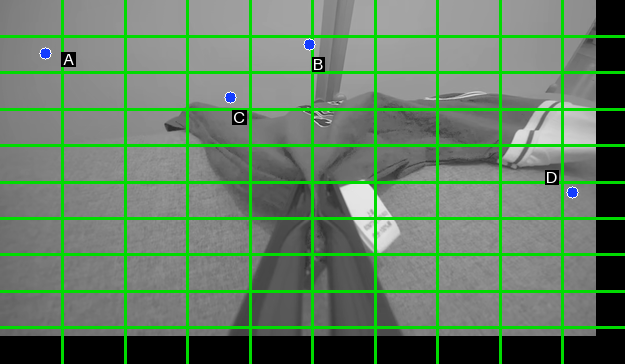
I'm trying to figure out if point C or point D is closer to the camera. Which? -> point D
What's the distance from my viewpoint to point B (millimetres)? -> 520
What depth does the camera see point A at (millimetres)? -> 392
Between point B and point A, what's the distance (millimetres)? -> 466
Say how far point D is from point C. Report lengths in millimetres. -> 540
